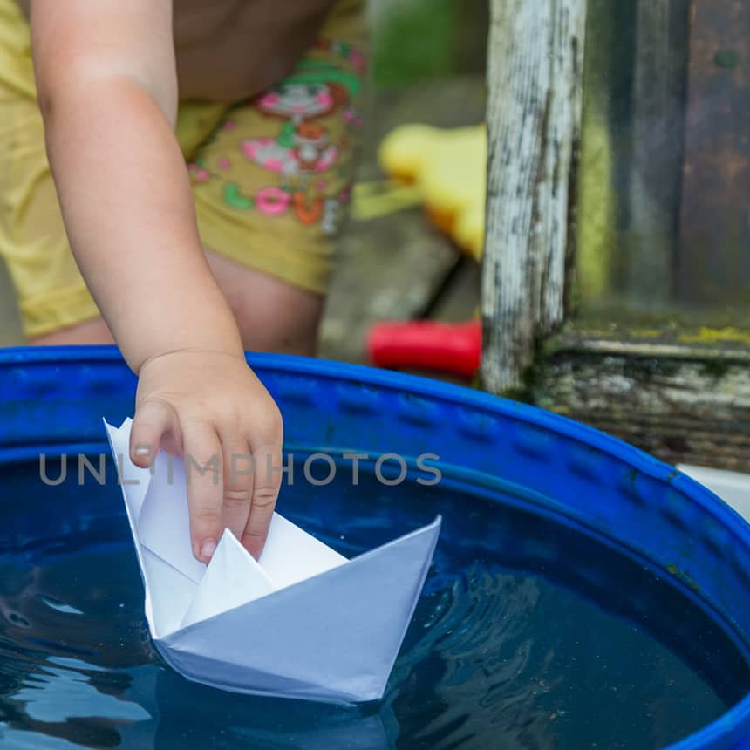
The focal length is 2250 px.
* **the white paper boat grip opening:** 76 mm.
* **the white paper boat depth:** 931 mm.
